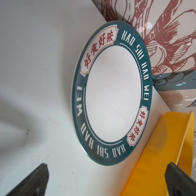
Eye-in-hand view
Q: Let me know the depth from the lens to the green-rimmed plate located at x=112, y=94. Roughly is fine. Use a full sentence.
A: Seen from the camera, the green-rimmed plate located at x=112, y=94 lies at a depth of 18 cm.
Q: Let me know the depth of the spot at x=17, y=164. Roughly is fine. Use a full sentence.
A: Seen from the camera, the spot at x=17, y=164 lies at a depth of 10 cm.
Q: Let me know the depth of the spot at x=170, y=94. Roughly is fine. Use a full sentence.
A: Seen from the camera, the spot at x=170, y=94 lies at a depth of 34 cm.
